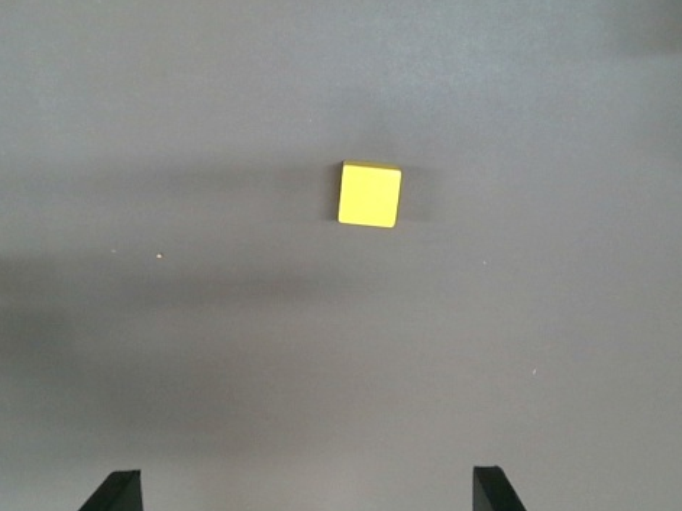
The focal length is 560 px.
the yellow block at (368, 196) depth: 484 mm
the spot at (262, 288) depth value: 556 mm
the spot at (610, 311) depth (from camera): 550 mm
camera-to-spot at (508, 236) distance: 534 mm
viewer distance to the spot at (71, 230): 547 mm
